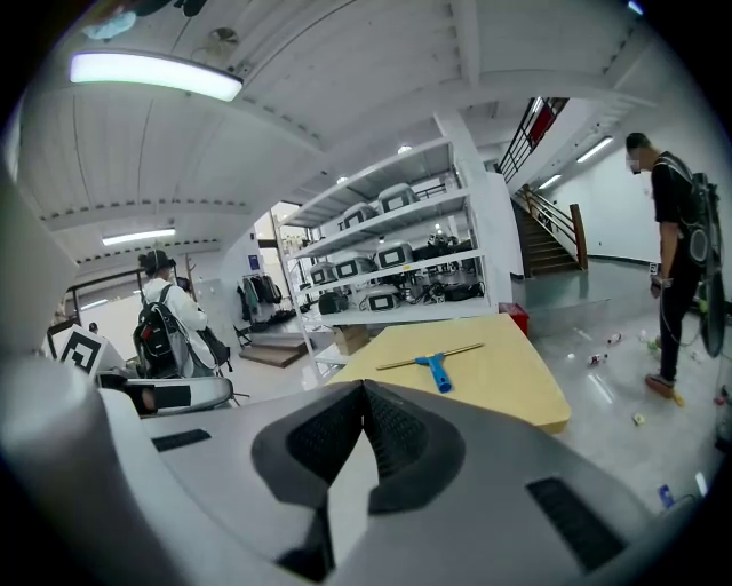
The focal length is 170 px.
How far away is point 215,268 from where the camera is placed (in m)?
3.60

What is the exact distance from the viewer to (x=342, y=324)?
6.123 ft

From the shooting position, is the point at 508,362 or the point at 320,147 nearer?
the point at 508,362

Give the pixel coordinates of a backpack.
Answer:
[172,325]

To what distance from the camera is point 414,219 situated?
153.7cm

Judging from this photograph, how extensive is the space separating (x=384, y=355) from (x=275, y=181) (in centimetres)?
311.5

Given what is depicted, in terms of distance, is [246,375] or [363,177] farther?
[246,375]

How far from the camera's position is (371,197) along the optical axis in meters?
1.79

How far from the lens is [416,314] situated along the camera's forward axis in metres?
1.38

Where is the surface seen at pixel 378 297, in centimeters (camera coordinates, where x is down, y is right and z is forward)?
(-0.2, 12.1, 166.5)

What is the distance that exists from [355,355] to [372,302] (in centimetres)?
65.7

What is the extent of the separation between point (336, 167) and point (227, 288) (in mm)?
5185

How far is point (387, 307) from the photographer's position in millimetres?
1657

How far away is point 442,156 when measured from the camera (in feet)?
3.71

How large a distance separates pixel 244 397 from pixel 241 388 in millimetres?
324

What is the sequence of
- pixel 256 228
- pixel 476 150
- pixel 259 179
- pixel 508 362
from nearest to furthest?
pixel 508 362
pixel 476 150
pixel 259 179
pixel 256 228

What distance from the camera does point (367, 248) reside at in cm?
204.5

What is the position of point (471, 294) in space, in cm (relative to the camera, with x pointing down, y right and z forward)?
(-2.3, 93.2, 137.8)
